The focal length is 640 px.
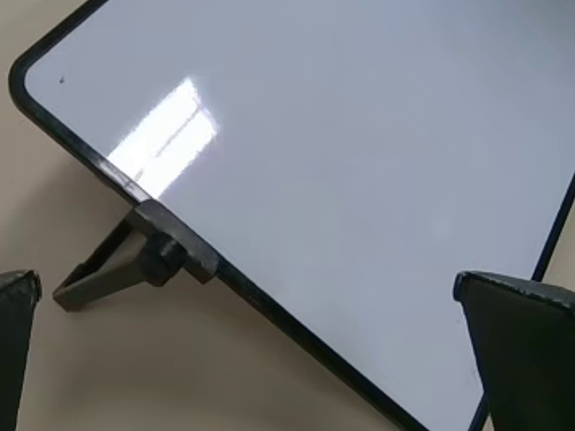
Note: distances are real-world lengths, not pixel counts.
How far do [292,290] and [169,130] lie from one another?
0.068 m

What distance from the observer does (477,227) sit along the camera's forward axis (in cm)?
26.0

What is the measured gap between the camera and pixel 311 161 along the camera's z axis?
0.774 feet

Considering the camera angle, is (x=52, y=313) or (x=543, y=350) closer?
(x=543, y=350)

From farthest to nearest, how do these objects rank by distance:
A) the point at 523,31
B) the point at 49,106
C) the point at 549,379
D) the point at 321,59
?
the point at 523,31, the point at 321,59, the point at 49,106, the point at 549,379

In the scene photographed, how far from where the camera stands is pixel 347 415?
23.3 centimetres

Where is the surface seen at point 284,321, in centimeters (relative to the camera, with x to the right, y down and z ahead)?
(-0.1, 3.4, 20.8)

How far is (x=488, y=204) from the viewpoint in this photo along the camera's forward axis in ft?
0.875

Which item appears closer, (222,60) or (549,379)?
(549,379)

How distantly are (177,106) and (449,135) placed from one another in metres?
0.116

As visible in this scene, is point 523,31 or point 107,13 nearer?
point 107,13

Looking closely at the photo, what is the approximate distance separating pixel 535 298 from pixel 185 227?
132 millimetres

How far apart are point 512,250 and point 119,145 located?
0.519ft

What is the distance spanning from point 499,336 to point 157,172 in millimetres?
135

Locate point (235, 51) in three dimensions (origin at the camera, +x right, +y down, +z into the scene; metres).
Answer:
(-0.019, -0.061, 0.237)

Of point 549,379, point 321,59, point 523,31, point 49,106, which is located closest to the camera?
point 549,379

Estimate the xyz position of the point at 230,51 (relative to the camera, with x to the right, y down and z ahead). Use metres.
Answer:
(-0.021, -0.060, 0.236)

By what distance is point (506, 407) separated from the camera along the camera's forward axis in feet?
0.303

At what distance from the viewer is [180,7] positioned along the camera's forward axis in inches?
9.13

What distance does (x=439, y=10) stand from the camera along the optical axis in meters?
0.298

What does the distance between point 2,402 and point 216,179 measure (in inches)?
5.58

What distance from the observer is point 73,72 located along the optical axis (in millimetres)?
203

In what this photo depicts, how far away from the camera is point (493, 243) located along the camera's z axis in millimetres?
260
